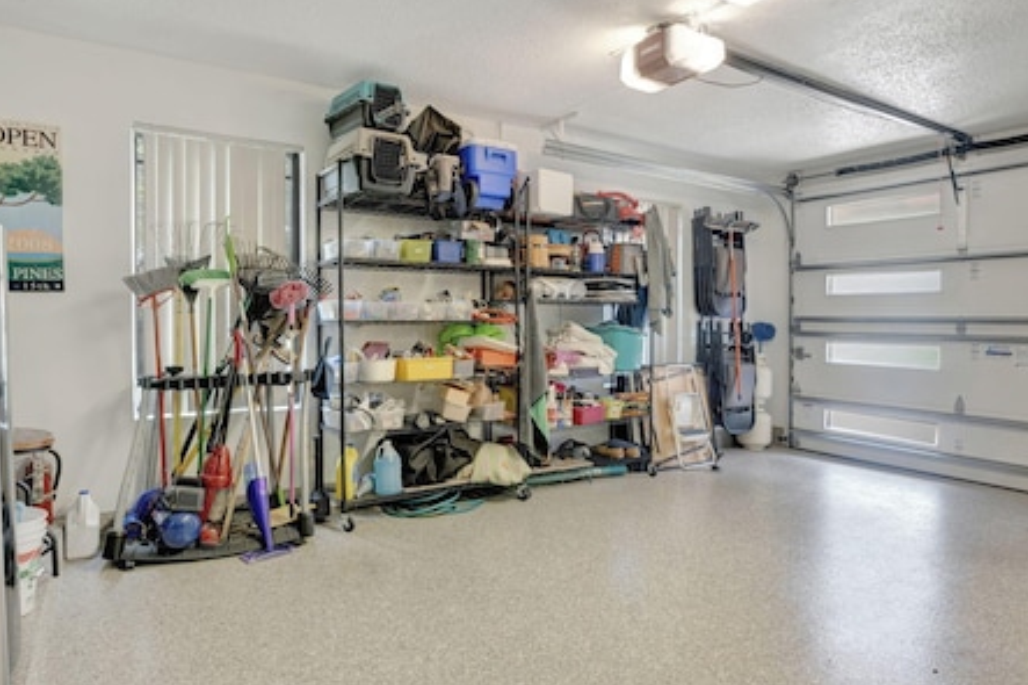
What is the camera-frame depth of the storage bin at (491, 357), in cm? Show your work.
Opposite edges: (472, 358), (517, 361)
Physical size across the view ≈ 30.6 cm
Size in pixels = √((517 - 472)² + (361 - 358)²) = 45 px
Focal length ≈ 630 px
Depth = focal length × physical size / size in pixels = 630 × 30.6 / 45 = 428.4 cm
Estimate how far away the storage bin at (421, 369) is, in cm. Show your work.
Opposite edges: (395, 369), (454, 369)
Physical size across the view ≈ 37.3 cm
Size in pixels = 454 - 395 = 59 px
Depth = focal length × physical size / size in pixels = 630 × 37.3 / 59 = 398.3 cm
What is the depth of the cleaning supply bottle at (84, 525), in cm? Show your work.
Opposite edges: (81, 490), (81, 560)
Physical size across the view ≈ 33.9 cm
Size in pixels = 560 - 490 = 70 px
Depth = focal length × physical size / size in pixels = 630 × 33.9 / 70 = 305.1 cm
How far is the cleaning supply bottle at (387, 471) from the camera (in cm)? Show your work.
Opposite edges: (385, 439), (387, 496)
Physical size across the view ≈ 34.9 cm
Size in pixels = √((387 - 385)² + (496 - 439)²) = 57 px
Depth = focal length × physical size / size in pixels = 630 × 34.9 / 57 = 385.7 cm
